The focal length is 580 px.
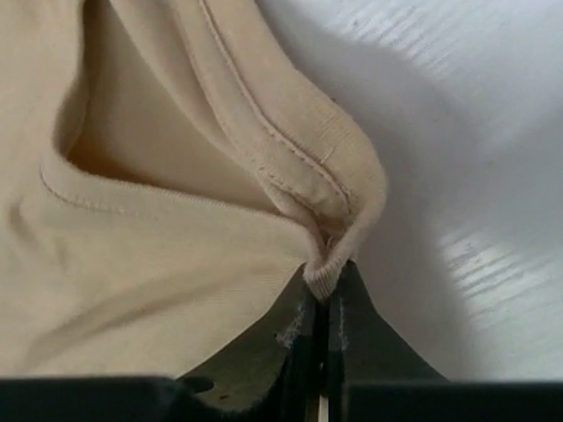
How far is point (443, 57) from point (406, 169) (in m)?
0.03

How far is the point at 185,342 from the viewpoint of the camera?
21.6 cm

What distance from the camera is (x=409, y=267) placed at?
178mm

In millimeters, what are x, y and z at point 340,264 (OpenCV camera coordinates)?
(15, 13, 143)

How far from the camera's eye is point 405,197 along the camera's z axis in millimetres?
171

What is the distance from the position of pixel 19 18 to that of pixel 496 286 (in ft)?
0.61

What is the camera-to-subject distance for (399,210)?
0.568 feet

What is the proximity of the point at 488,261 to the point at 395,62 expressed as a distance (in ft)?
0.21

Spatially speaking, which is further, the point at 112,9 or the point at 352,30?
the point at 112,9

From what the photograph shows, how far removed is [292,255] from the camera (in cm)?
17.9

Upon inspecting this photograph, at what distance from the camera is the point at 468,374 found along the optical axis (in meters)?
0.18

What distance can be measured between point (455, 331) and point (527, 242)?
0.124 feet

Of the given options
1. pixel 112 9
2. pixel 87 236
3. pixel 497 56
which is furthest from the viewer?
pixel 87 236

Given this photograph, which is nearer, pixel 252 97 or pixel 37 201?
pixel 252 97

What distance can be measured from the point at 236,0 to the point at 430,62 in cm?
6.0

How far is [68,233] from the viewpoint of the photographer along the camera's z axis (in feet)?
0.74

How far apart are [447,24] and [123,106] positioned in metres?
0.11

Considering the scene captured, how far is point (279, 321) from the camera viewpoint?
104mm

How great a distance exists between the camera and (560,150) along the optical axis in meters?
0.15

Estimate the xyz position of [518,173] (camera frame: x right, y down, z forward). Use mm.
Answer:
(67, -11, 157)

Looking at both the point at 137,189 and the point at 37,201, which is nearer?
the point at 137,189

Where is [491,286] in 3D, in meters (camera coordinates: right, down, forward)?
(0.064, 0.023, 0.170)

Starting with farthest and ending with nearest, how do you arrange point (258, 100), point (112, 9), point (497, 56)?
point (112, 9) > point (258, 100) > point (497, 56)
